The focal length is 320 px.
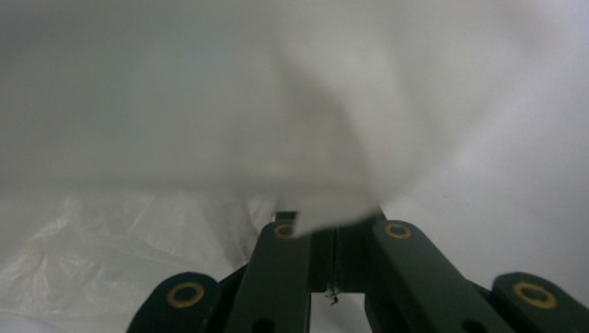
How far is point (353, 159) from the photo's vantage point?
109 millimetres

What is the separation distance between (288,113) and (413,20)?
8.4 centimetres

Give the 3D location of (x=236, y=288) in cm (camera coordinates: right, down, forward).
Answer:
(-1.2, 2.4, 6.3)

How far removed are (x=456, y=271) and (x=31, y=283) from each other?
11.4 centimetres

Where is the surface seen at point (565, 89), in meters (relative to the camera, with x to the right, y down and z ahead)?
(0.115, -0.033, 0.132)

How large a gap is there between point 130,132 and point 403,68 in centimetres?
12.3

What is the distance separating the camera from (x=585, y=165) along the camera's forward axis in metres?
0.115

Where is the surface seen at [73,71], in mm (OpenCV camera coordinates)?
(-111, -48, 157)

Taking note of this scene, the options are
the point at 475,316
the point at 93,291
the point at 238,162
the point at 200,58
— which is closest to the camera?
the point at 475,316

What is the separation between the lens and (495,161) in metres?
0.117

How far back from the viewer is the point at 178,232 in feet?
0.348

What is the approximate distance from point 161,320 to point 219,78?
0.116 metres

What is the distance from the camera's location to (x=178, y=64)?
0.154 metres

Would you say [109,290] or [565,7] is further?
[565,7]

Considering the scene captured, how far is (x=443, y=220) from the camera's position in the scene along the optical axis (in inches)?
4.26

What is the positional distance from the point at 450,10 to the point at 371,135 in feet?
0.320

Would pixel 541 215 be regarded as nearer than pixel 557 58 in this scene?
Yes

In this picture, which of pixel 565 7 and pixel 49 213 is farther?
pixel 565 7

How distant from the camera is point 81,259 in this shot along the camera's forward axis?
96 mm

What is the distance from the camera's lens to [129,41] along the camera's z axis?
0.165m

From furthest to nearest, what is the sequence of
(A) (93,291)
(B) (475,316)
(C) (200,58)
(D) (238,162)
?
(C) (200,58), (D) (238,162), (A) (93,291), (B) (475,316)

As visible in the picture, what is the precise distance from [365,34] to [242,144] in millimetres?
84

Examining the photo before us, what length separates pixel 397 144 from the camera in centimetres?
10.7
